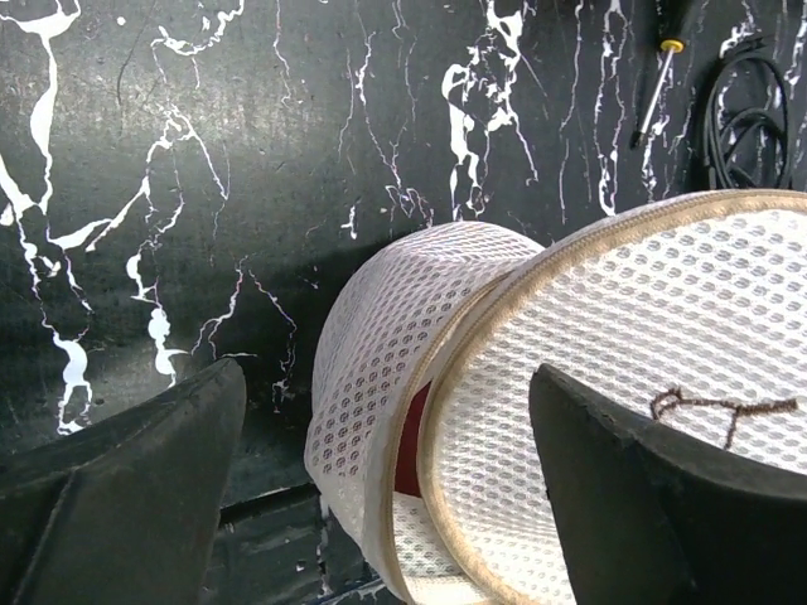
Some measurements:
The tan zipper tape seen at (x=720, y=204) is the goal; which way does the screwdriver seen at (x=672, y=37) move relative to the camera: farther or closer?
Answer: closer
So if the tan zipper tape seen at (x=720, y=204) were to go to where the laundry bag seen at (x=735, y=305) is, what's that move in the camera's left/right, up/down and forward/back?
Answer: 1.0 centimeters to the right / 2.4 centimeters down / 1.0 centimeters forward
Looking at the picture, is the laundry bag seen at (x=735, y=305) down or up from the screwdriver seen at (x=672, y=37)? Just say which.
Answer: down
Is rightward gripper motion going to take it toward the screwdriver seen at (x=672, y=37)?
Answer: yes
